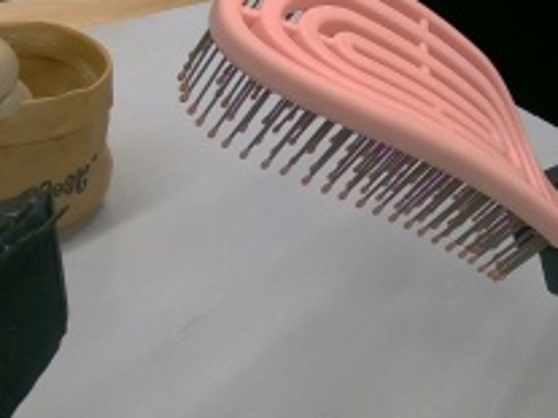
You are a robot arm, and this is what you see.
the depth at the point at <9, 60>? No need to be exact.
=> The camera is 21 centimetres from the point at <9, 60>.
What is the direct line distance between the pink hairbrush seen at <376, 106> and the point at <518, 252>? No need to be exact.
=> It's about 8 centimetres.
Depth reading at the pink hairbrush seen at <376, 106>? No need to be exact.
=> Depth: 13 centimetres.
